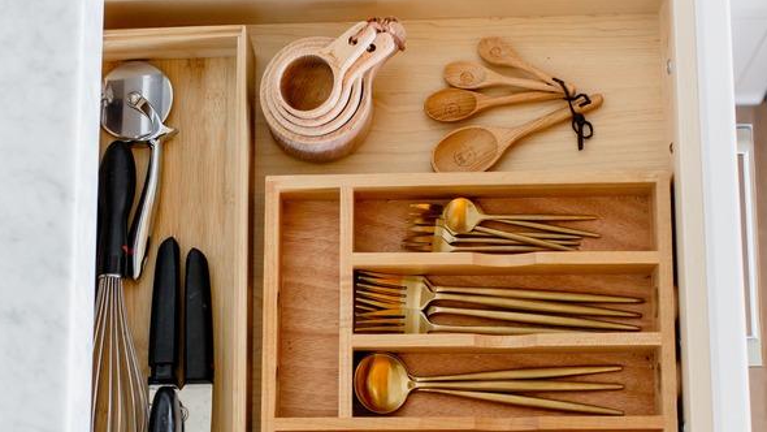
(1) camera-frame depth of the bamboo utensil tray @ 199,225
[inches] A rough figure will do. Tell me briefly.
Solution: The bamboo utensil tray @ 199,225 sits 50 in from the camera.
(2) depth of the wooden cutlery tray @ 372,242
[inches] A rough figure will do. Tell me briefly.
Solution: The wooden cutlery tray @ 372,242 sits 50 in from the camera.
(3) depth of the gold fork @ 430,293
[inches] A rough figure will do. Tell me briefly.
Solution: The gold fork @ 430,293 sits 49 in from the camera.
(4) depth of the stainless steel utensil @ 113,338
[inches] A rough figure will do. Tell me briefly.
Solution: The stainless steel utensil @ 113,338 sits 49 in from the camera.
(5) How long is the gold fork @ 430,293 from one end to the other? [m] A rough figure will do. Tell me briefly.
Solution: The estimated length of the gold fork @ 430,293 is 0.22 m.
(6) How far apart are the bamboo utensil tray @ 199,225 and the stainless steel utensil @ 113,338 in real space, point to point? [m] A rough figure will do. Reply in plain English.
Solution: Straight-line distance, the bamboo utensil tray @ 199,225 to the stainless steel utensil @ 113,338: 0.12 m.
